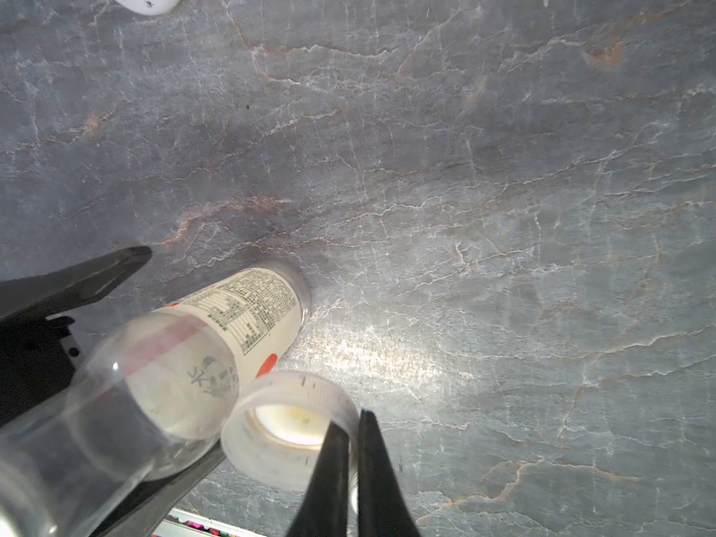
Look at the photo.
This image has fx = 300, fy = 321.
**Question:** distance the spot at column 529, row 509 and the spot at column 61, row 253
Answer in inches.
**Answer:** About 17.9 inches.

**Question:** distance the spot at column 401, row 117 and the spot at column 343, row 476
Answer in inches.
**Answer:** About 7.9 inches.

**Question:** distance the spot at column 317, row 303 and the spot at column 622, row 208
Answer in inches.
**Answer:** About 8.5 inches.

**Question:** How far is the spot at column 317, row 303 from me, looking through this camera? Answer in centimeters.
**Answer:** It's 24.1 centimeters away.

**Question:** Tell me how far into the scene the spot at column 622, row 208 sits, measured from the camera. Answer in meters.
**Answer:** 0.197 meters or so.

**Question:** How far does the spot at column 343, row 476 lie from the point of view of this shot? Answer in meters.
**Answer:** Approximately 0.072 meters.

